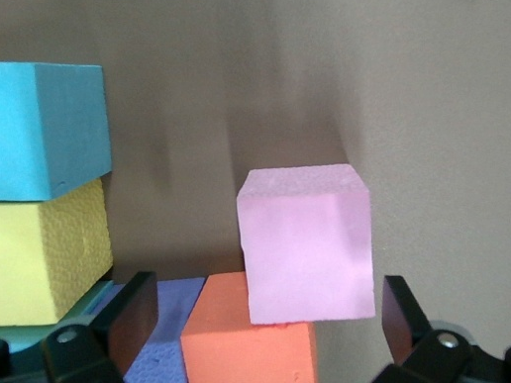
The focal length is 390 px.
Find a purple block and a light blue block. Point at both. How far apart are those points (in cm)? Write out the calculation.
Purple block: pixel (304, 215), depth ≈ 15.6 cm
Light blue block: pixel (42, 133), depth ≈ 16.5 cm
Difference across the image ≈ 11.8 cm
Depth difference = 16.5 − 15.6 = 0.9 cm
Distance = √(difference across the image² + depth difference²) = √(11.8² + 0.9²) = 11.8 cm
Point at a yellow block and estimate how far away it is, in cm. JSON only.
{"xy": [42, 251], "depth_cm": 17.3}
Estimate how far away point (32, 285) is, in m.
0.175
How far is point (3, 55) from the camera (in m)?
0.214
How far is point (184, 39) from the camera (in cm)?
21.2
